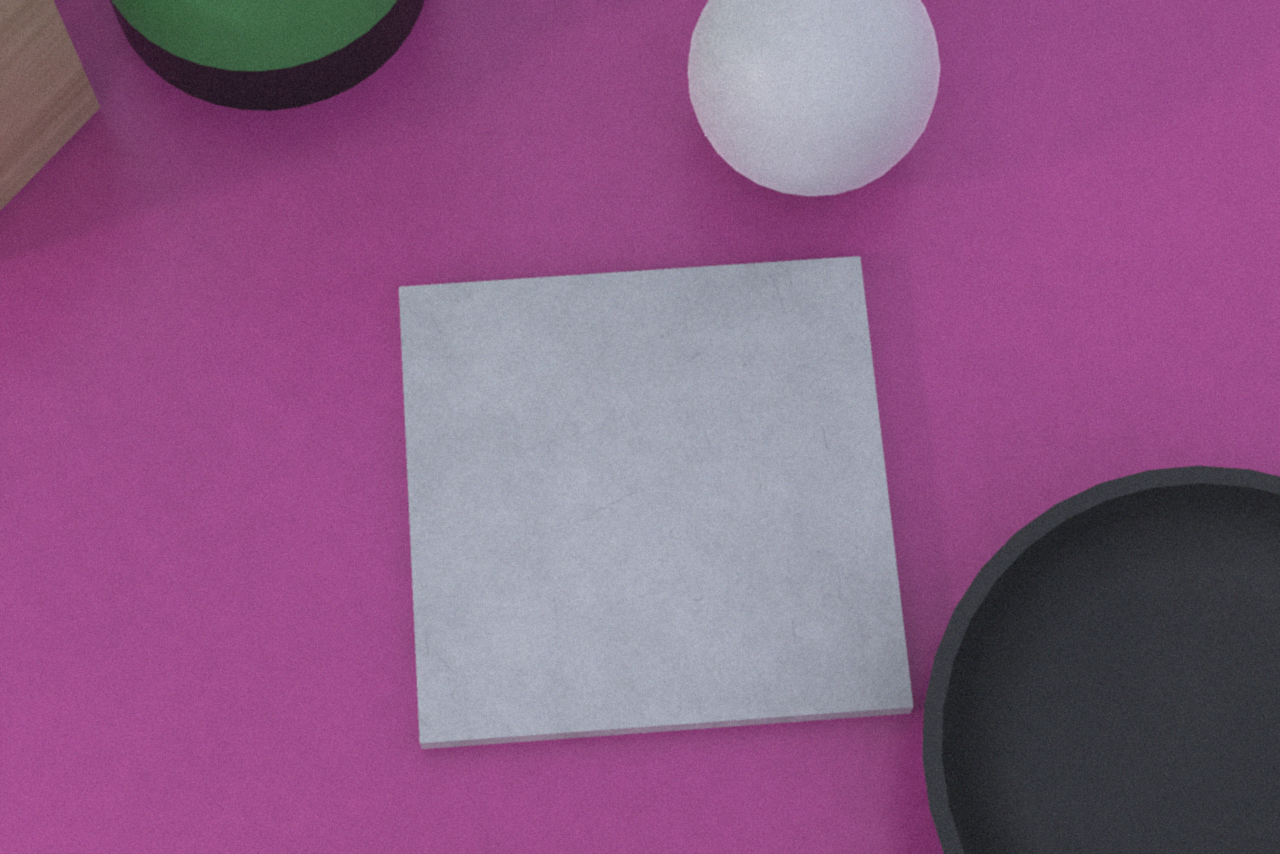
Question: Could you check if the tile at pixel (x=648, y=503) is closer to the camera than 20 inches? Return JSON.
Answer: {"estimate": true}

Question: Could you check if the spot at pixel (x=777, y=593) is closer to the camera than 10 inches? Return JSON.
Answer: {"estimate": false}

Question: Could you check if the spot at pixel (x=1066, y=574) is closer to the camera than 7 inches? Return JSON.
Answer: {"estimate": false}

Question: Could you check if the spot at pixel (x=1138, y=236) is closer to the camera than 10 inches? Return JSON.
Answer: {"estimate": false}

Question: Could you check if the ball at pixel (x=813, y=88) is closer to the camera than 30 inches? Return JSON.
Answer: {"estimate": true}

